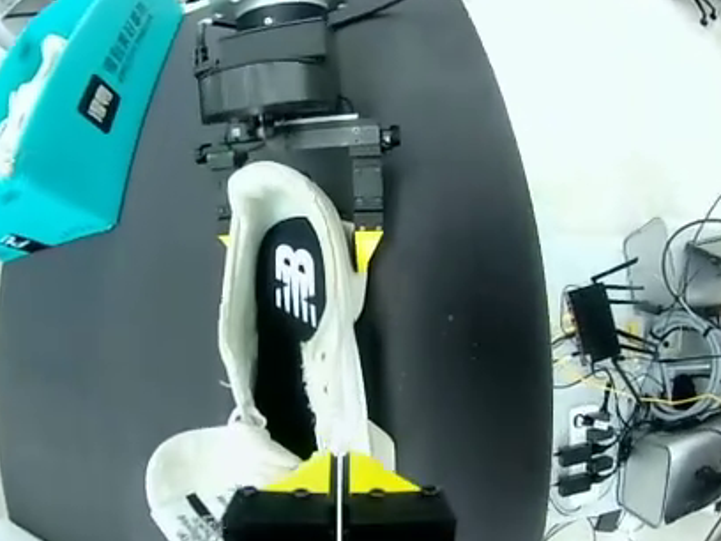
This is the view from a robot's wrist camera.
When you look at this picture and think about how far things are from the camera, which would you say is nearer, the spot at pixel 371,345 or the spot at pixel 338,142?
a. the spot at pixel 338,142 b. the spot at pixel 371,345
a
Which of the spot at pixel 82,375 and the spot at pixel 410,449 is the camera farther from?
a. the spot at pixel 82,375 b. the spot at pixel 410,449
a
Range to the spot at pixel 121,76?
a. 20 centimeters b. 33 centimeters c. 12 centimeters
b
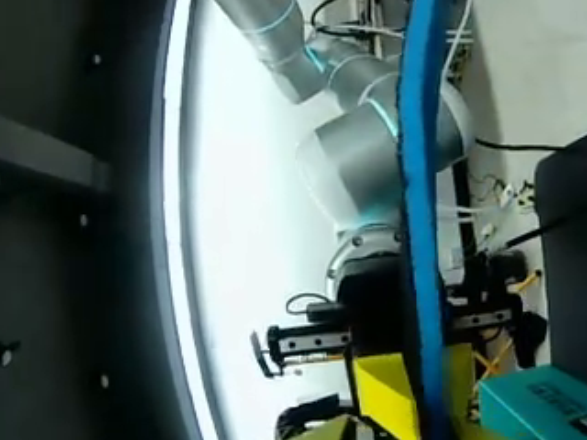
When you look at this picture and think about how far things are from the camera, which would you say is nearer, the spot at pixel 151,61 or the spot at pixel 472,87?
a. the spot at pixel 151,61 b. the spot at pixel 472,87
b
Which of the spot at pixel 277,263 and the spot at pixel 547,48 is the camera farther from?
a. the spot at pixel 547,48 b. the spot at pixel 277,263
b
Range to the spot at pixel 288,422?
a. 108 centimeters b. 353 centimeters c. 237 centimeters d. 160 centimeters
c
